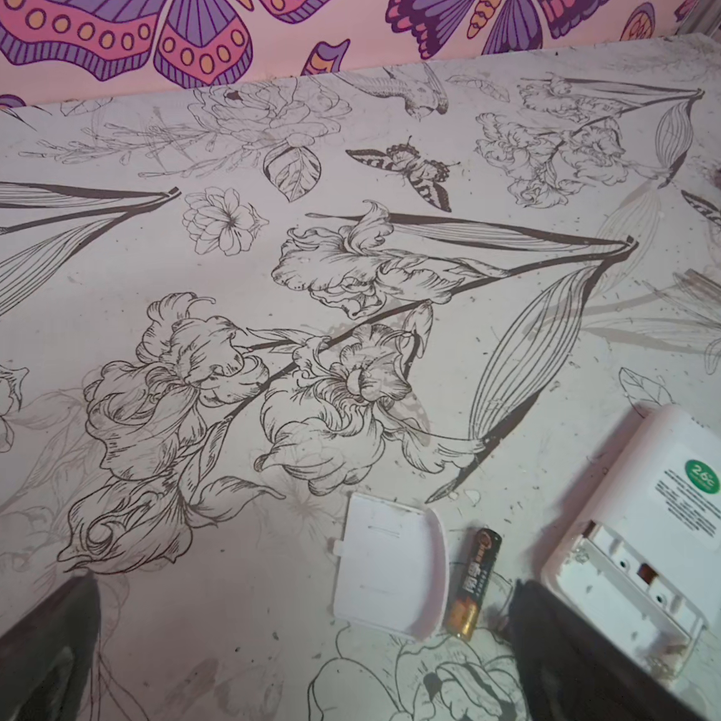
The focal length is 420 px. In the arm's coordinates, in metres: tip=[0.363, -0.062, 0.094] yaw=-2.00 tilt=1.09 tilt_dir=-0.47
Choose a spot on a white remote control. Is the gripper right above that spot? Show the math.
White remote control: pixel (658, 517)
Where the gripper would land: (280, 643)
Error right in the picture ≈ 0.166 m
Error up in the picture ≈ 0.043 m
Picture right, in the arm's axes = (cos(yaw), sin(yaw)) = (cos(-2.00), sin(-2.00)) = (-0.416, -0.909)
Picture up, in the arm's axes = (-sin(yaw), cos(yaw)) = (0.909, -0.416)
Move = error right · picture right + error up · picture up = 0.166 · (-0.416, -0.909) + 0.043 · (0.909, -0.416) = (-0.030, -0.169) m
Goal = tip + move = (0.363, -0.062) + (-0.030, -0.169) = (0.333, -0.231) m
Distance to move = √((-0.030)² + (-0.169)²) = 0.172 m
Lined up (within 0.02 m)? 0.172 ≥ 0.02, so no
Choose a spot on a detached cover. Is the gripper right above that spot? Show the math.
Detached cover: pixel (391, 569)
Where the gripper would land: (280, 643)
Error right in the picture ≈ 0.047 m
Error up in the picture ≈ 0.025 m
Picture right, in the arm's axes = (cos(yaw), sin(yaw)) = (cos(-2.00), sin(-2.00)) = (-0.416, -0.909)
Picture up, in the arm's axes = (-sin(yaw), cos(yaw)) = (0.909, -0.416)
Move = error right · picture right + error up · picture up = 0.047 · (-0.416, -0.909) + 0.025 · (0.909, -0.416) = (0.003, -0.053) m
Goal = tip + move = (0.363, -0.062) + (0.003, -0.053) = (0.366, -0.115) m
Distance to move = √(0.003² + (-0.053)²) = 0.053 m
Lined up (within 0.02 m)? 0.053 ≥ 0.02, so no
